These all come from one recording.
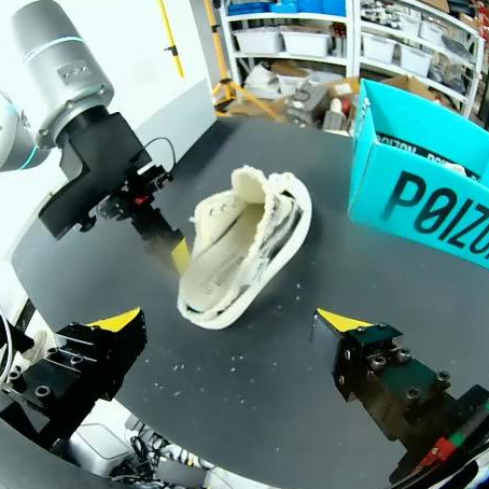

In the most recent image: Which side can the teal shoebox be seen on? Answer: right
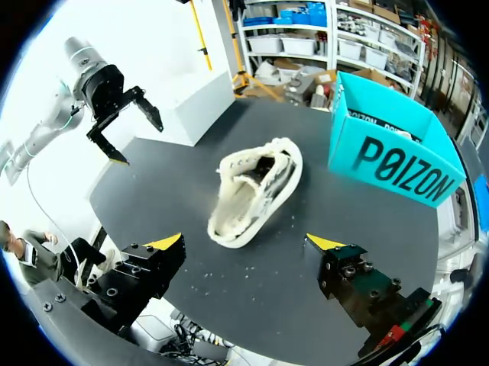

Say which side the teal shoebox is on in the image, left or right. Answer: right
